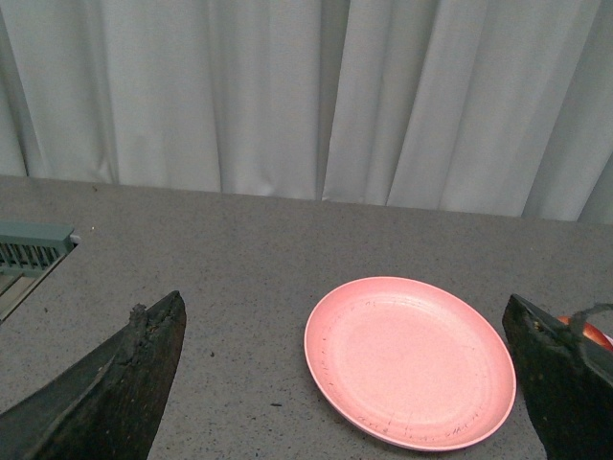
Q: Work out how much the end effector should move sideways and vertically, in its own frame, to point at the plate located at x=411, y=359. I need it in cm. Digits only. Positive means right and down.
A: [+10.9, +26.8]
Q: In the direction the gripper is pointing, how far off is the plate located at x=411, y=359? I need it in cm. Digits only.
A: 22.2
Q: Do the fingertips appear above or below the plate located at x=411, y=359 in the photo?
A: above
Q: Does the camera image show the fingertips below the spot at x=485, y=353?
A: no
